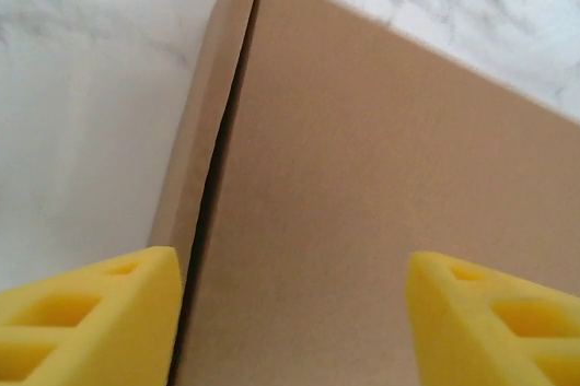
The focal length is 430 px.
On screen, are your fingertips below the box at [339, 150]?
yep
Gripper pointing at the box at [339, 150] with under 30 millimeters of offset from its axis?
yep
